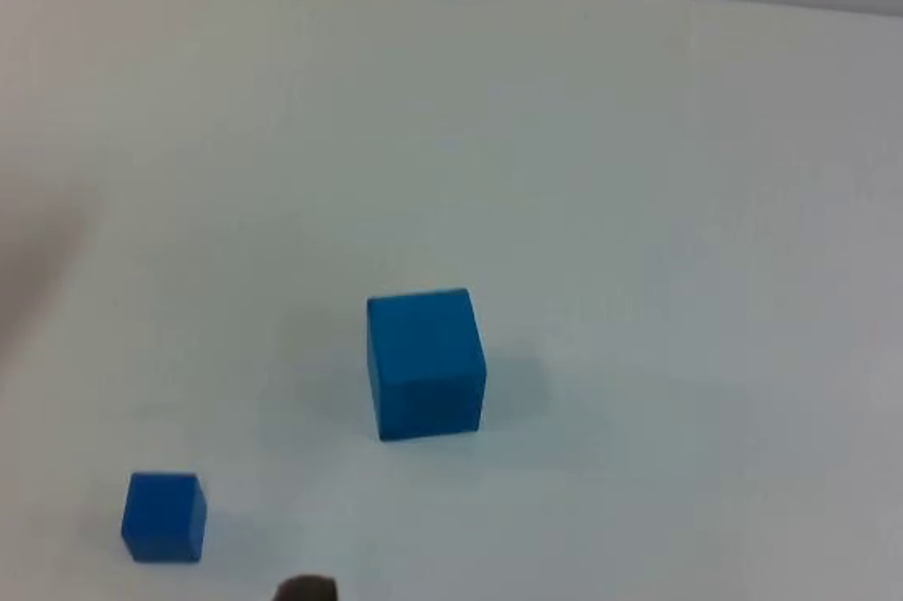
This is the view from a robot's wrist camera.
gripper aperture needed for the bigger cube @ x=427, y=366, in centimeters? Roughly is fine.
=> 5 centimeters
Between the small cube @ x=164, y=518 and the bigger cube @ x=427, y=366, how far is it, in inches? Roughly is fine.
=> 5 inches
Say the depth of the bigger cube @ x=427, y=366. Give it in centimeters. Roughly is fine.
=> 44 centimeters
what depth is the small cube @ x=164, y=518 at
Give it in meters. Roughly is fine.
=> 0.42 meters
